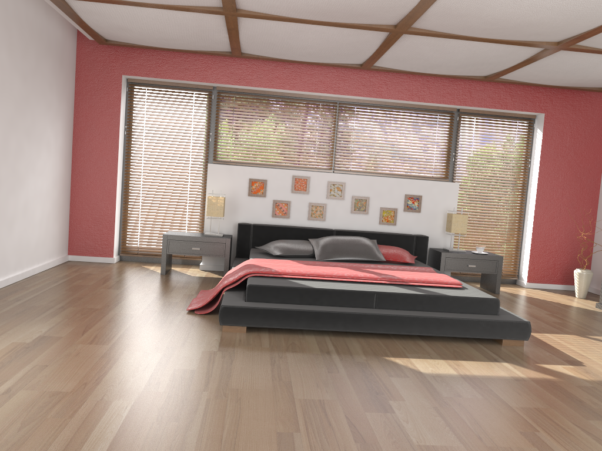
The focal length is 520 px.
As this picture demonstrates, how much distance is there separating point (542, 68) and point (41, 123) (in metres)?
4.85

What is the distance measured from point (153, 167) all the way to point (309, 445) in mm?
4606

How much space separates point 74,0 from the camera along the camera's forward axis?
4.23m

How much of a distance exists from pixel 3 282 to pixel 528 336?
414 cm

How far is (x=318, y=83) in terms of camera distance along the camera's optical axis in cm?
594

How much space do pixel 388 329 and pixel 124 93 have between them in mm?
4135

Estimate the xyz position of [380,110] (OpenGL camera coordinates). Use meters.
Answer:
(0.95, 1.38, -6.21)

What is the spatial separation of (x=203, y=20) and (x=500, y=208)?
4.14m

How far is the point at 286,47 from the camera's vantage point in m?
4.94

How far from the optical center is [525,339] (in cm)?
369

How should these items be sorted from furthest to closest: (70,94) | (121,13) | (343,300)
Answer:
(70,94), (121,13), (343,300)

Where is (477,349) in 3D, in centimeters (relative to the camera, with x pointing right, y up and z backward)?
(120, -85, -355)

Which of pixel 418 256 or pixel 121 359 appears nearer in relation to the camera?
pixel 121 359

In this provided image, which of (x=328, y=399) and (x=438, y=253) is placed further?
(x=438, y=253)

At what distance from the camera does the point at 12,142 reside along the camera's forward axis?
4368 mm

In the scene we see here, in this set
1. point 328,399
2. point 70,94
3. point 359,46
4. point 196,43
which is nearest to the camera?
point 328,399

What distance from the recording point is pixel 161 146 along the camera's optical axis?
602 cm

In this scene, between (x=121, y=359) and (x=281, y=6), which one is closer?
(x=121, y=359)

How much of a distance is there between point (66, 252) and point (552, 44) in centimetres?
527

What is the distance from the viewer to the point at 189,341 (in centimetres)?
326

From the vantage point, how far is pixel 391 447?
2092 millimetres

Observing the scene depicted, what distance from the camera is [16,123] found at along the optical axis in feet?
14.5

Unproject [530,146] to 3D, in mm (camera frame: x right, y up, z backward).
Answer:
(2819, 971, -6402)
